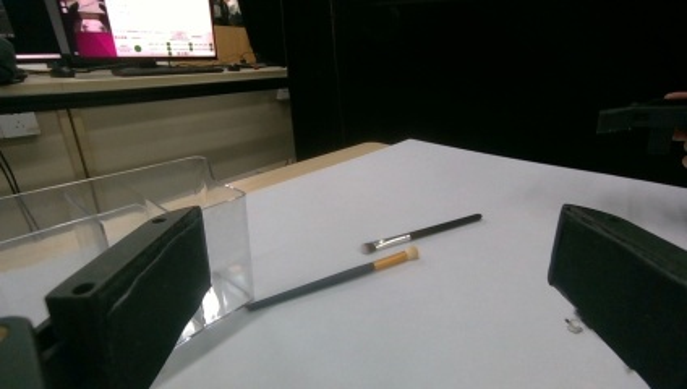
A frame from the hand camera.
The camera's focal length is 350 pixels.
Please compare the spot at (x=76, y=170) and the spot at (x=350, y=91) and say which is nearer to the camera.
spot at (x=76, y=170)
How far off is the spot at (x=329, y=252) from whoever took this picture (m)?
0.330
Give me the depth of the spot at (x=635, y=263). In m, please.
0.064
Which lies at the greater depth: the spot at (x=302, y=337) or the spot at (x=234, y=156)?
spot at (x=234, y=156)
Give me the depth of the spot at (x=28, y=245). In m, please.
0.150
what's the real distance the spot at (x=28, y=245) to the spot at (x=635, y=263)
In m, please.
0.208
